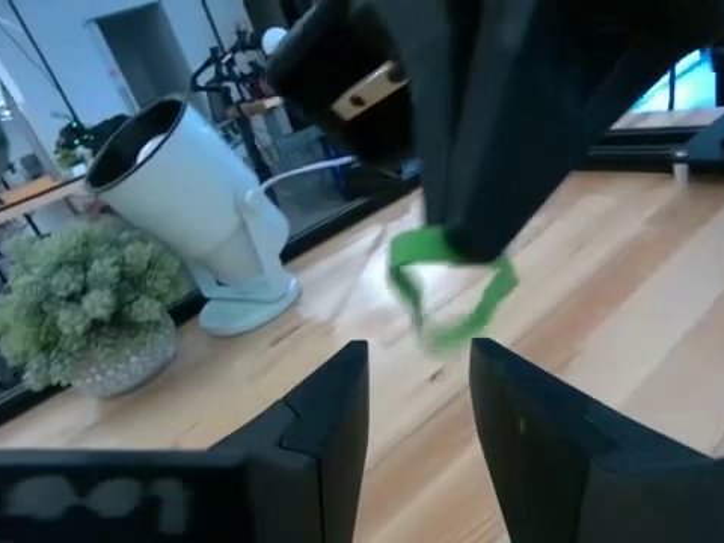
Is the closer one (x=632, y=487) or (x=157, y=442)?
(x=632, y=487)

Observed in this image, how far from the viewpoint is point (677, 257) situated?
0.33m

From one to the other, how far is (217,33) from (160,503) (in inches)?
204.07

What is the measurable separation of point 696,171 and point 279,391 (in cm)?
40.4

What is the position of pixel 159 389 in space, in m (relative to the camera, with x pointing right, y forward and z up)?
(-0.168, 0.409, -0.098)

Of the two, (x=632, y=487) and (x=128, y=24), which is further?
(x=128, y=24)

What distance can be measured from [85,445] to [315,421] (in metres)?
0.38

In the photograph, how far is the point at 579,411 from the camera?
0.07m

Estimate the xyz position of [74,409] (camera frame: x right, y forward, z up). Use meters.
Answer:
(-0.249, 0.429, -0.120)

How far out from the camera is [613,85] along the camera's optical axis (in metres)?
0.10

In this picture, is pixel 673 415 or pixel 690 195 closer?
pixel 673 415

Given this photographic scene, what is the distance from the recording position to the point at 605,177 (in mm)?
490

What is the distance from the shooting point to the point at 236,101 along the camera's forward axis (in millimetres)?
3721

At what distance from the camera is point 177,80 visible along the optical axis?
15.213 feet

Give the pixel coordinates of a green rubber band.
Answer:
(454, 294)

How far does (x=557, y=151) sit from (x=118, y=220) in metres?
0.39

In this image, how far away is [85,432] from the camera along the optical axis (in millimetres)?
390

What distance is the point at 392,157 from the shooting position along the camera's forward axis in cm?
18.9
